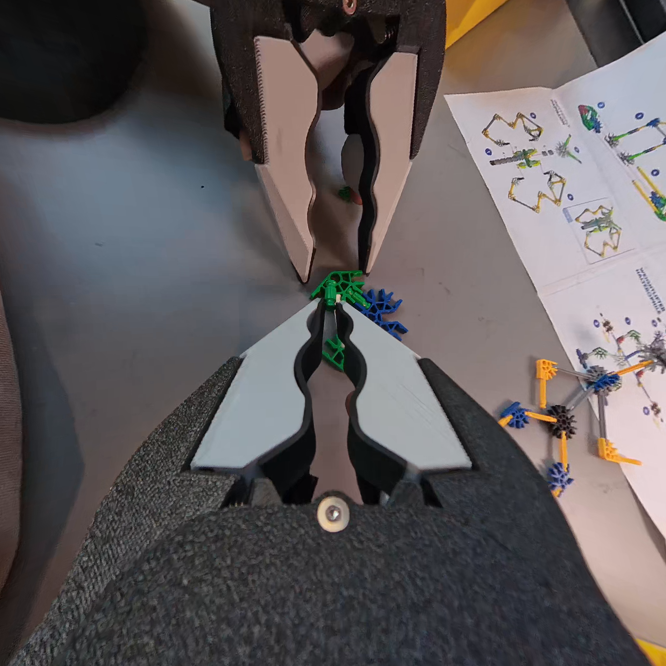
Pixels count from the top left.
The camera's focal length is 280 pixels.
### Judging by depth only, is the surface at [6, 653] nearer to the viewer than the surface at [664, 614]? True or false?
True

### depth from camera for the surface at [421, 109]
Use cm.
Close to 13.6 centimetres.

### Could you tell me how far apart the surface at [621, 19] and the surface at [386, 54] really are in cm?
Around 50.1 centimetres.

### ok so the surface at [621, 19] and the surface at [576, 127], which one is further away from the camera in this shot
Looks like the surface at [621, 19].

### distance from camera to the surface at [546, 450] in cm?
I'd say 19.2 centimetres.

